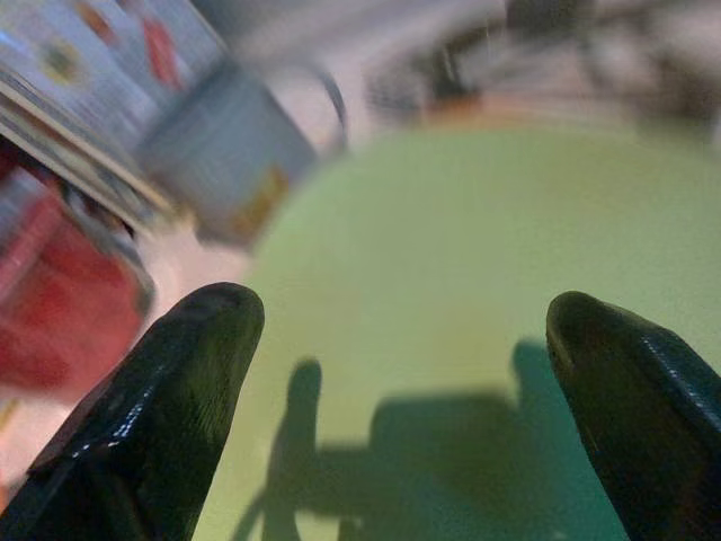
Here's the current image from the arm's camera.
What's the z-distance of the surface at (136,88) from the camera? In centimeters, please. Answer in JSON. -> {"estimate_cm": 30.3}
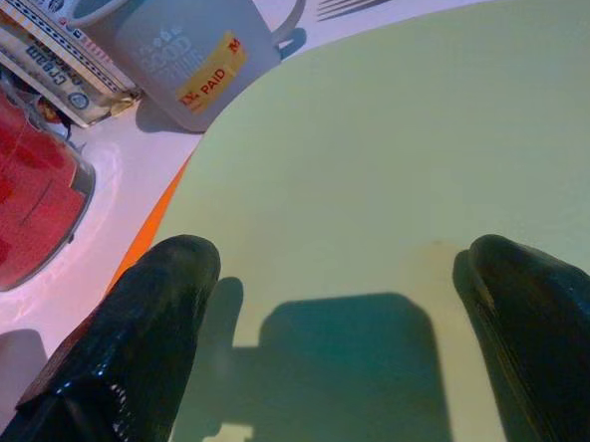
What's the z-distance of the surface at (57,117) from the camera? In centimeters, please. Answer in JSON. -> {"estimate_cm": 34.2}
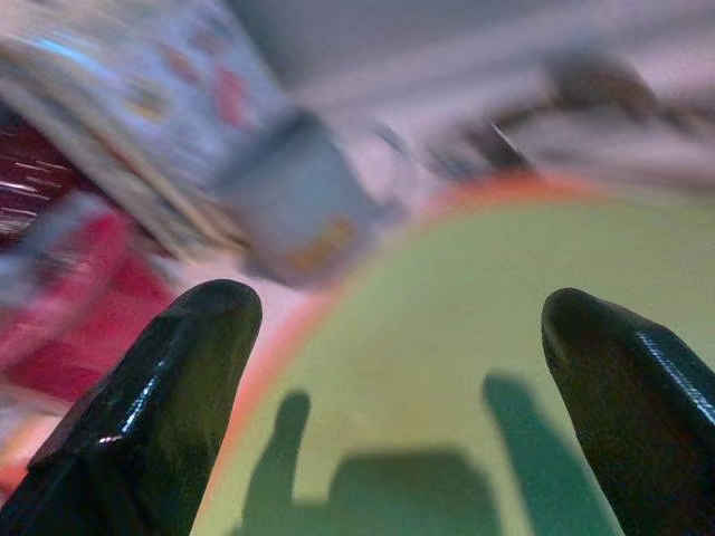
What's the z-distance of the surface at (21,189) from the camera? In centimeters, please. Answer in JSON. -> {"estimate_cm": 31.8}
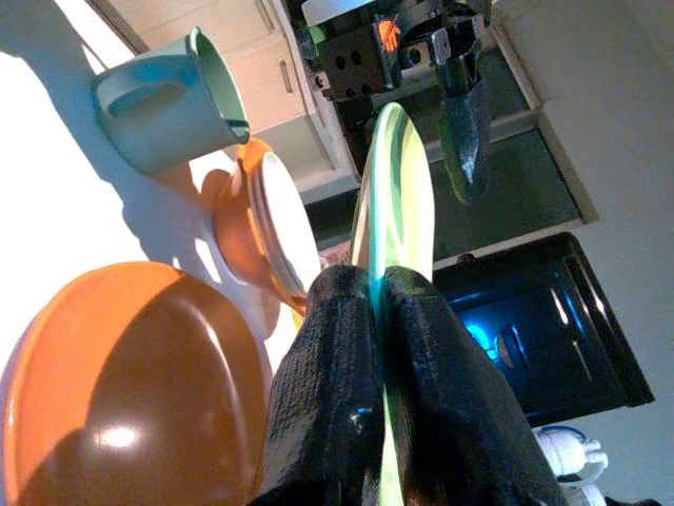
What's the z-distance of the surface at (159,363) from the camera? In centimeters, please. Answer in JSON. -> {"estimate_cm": 24.9}
